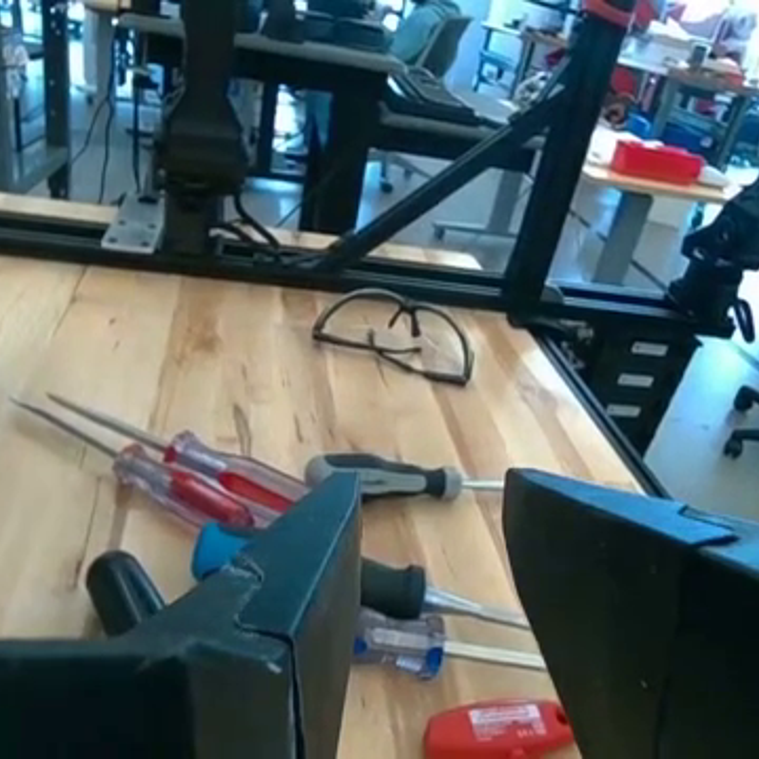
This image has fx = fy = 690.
Query: For alignment with the ribbed black handle at [125, 597], is a rightward move of the end effector required?
A) No B) Yes
Result: A)
Query: I want to point straight at the ribbed black handle at [125, 597]. In my camera view, up or down?
A) up B) down
Result: B)
Query: how far ahead of the gripper tips is the black-handled screwdriver at [393, 477] along its axis
A) 32 mm B) 142 mm C) 67 mm D) 299 mm
Result: D)
Query: Does the TCP fall short of the ribbed black handle at [125, 597] after 300 mm along its heading?
A) No B) Yes
Result: A)
